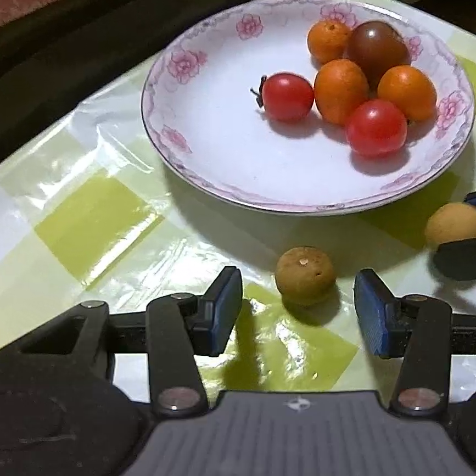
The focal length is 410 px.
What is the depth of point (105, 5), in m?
0.237
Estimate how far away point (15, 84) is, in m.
0.208
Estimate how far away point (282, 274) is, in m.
0.159
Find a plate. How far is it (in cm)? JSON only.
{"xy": [207, 152], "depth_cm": 20.9}
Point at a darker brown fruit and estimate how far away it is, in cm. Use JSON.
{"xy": [304, 275], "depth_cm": 15.8}
